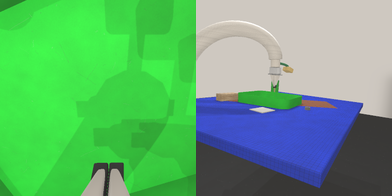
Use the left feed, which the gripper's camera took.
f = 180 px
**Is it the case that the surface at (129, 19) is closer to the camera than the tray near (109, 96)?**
yes

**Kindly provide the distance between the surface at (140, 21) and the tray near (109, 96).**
~83 mm

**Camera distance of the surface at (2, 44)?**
That's 193 mm.

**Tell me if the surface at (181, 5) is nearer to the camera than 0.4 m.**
yes

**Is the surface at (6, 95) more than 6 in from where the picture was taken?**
yes

